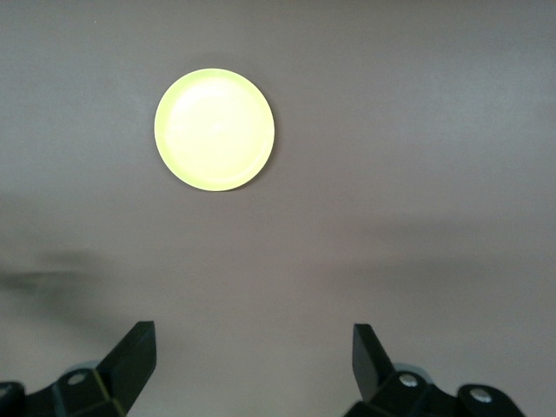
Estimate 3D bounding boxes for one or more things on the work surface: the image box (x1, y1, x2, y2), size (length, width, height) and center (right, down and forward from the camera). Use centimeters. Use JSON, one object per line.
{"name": "yellow plate", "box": [155, 69, 275, 191], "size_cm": [17.9, 17.9, 1.6], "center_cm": [-9.8, -12.0, 52.5]}

